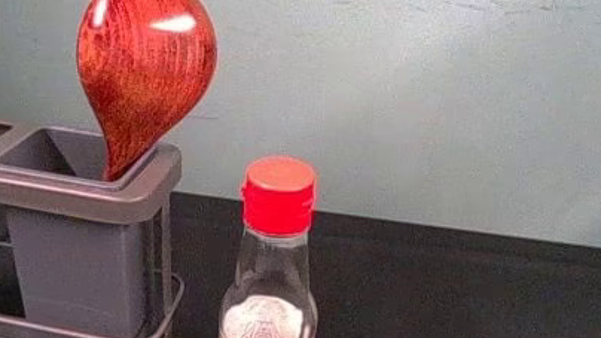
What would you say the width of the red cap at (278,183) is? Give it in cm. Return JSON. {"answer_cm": 3}
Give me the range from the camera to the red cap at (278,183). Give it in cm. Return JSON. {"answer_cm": 23}
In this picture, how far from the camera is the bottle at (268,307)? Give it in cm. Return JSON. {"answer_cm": 25}
